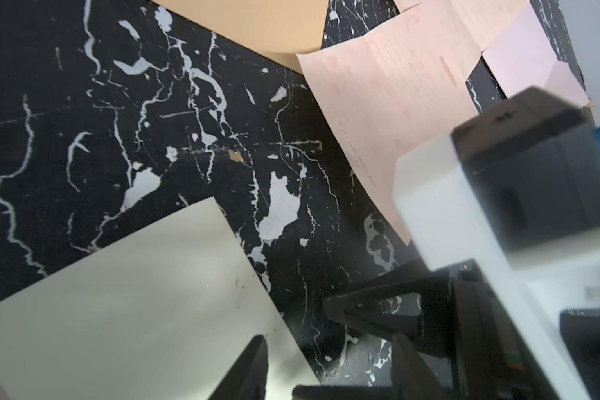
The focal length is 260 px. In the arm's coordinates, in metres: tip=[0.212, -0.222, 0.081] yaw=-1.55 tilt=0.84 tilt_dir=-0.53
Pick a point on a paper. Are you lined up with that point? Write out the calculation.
Paper: pixel (264, 9)
Where the gripper would land, going straight down: (269, 315)
Error right in the image ≈ -0.014 m
Error up in the image ≈ 0.193 m
Image right, in the arm's axes = (cos(yaw), sin(yaw)) = (cos(-1.55), sin(-1.55)) = (0.021, -1.000)
Image up, in the arm's axes = (-sin(yaw), cos(yaw)) = (1.000, 0.021)
Move = error right × image right + error up × image up = -0.014 × (0.021, -1.000) + 0.193 × (1.000, 0.021) = (0.193, 0.018) m
Target = tip + move = (0.212, -0.222) + (0.193, 0.018) = (0.405, -0.204) m
Length of the move = √(0.193² + 0.018²) = 0.194 m
Lined up (within 0.02 m)? 0.194 ≥ 0.02, so no
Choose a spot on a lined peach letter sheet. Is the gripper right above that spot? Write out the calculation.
Lined peach letter sheet: pixel (387, 82)
Where the gripper would land, going straight down: (269, 315)
Error right in the image ≈ 0.096 m
Error up in the image ≈ 0.175 m
Image right, in the arm's axes = (cos(yaw), sin(yaw)) = (cos(-1.55), sin(-1.55)) = (0.021, -1.000)
Image up, in the arm's axes = (-sin(yaw), cos(yaw)) = (1.000, 0.021)
Move = error right × image right + error up × image up = 0.096 × (0.021, -1.000) + 0.175 × (1.000, 0.021) = (0.177, -0.092) m
Target = tip + move = (0.212, -0.222) + (0.177, -0.092) = (0.389, -0.314) m
Length of the move = √(0.177² + (-0.092)²) = 0.199 m
Lined up (within 0.02 m)? 0.199 ≥ 0.02, so no
